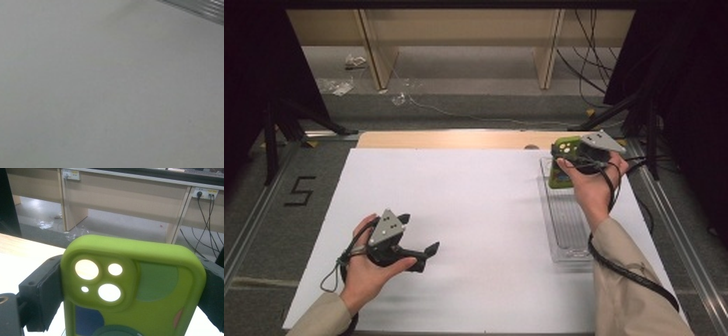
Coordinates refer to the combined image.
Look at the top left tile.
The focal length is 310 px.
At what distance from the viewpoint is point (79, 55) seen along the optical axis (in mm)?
287

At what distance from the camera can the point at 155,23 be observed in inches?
13.79

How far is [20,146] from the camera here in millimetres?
199

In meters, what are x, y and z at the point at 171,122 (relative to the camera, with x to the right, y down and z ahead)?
(0.043, 0.029, 0.239)

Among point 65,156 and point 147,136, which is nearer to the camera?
point 65,156

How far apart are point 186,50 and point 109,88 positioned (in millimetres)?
101

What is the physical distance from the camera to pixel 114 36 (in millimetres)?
321

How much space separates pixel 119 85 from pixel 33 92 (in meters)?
0.072

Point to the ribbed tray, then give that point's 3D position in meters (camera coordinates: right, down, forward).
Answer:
[221,2], at (0.126, -0.095, 0.396)

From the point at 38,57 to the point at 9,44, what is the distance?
0.035 m

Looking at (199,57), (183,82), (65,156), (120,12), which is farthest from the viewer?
(120,12)

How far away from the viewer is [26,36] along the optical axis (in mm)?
299

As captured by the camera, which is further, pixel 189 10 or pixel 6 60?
pixel 189 10

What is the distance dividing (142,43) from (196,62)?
0.053 meters

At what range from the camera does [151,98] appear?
0.842ft

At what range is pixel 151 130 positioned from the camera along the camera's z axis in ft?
0.751

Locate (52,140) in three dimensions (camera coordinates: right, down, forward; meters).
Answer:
(-0.041, 0.039, 0.207)

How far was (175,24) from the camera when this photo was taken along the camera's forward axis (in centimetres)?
35.1
